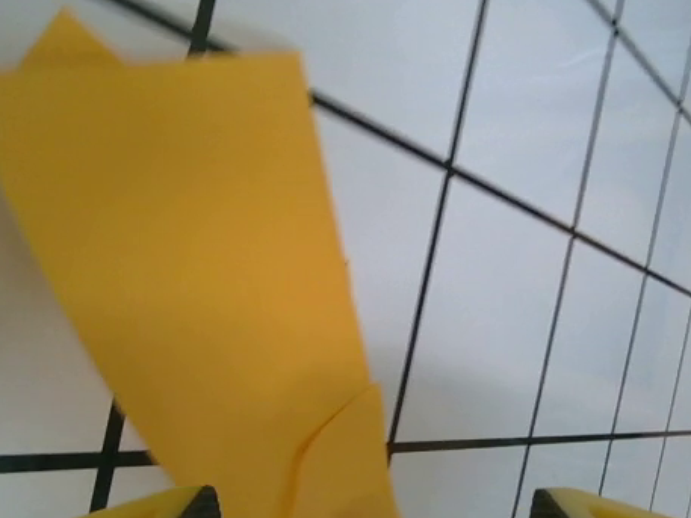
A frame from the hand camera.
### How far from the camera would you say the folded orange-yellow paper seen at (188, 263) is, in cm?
Approx. 14.5cm.

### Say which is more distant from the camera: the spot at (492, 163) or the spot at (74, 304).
The spot at (492, 163).

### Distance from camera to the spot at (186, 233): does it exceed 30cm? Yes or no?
No.

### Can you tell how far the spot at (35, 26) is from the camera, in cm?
Approx. 12.0cm.

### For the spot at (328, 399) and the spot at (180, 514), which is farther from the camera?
The spot at (328, 399).

